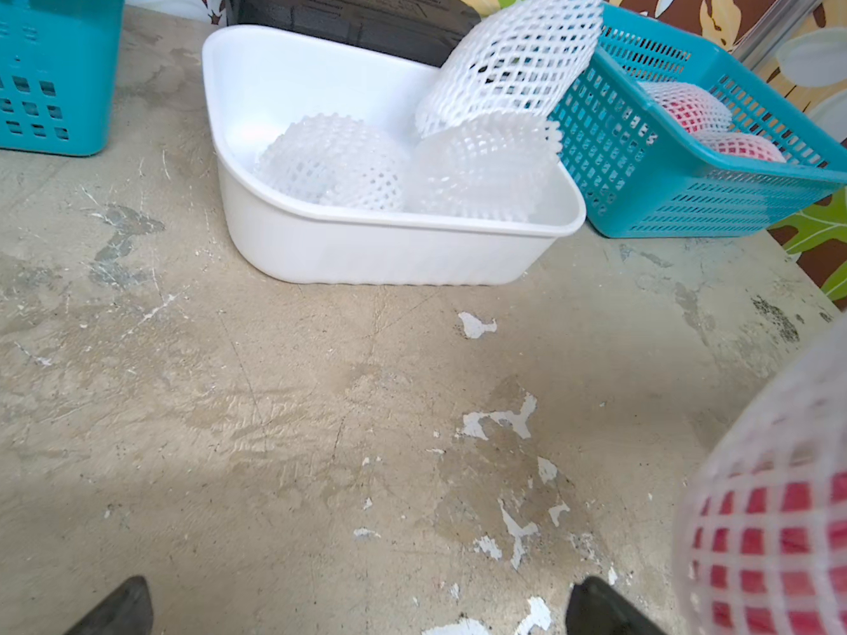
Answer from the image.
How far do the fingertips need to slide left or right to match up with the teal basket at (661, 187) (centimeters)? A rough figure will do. right by 24 cm
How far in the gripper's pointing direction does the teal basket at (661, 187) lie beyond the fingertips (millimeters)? 311 mm
